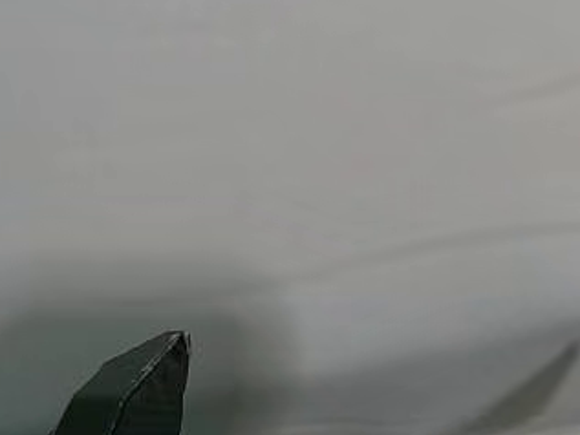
As the crow flies, the surface at (x=11, y=214) to the surface at (x=546, y=329) is 8.7 cm.
The surface at (x=469, y=209) and the surface at (x=579, y=392) are 3.7 cm apart.
The surface at (x=579, y=392) is at a depth of 12.1 cm.
The 3D distance between the surface at (x=271, y=304) and the surface at (x=15, y=234) comes to 4.1 cm.
